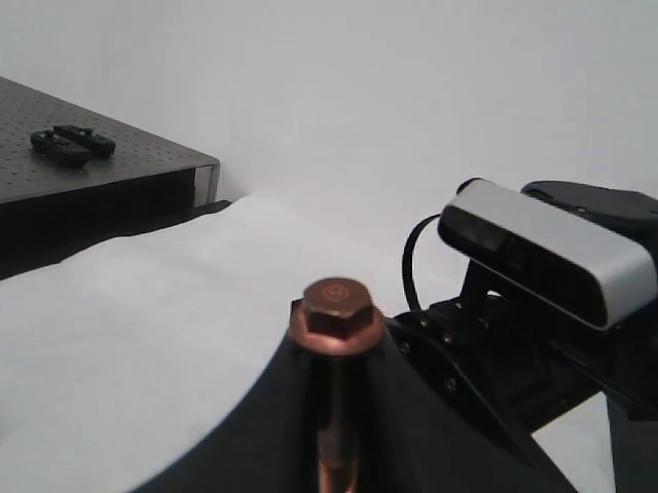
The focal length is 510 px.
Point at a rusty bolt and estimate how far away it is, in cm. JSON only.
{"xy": [336, 320], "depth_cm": 9.8}
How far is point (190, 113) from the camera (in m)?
0.909
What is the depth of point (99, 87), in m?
0.984
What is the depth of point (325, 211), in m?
0.843
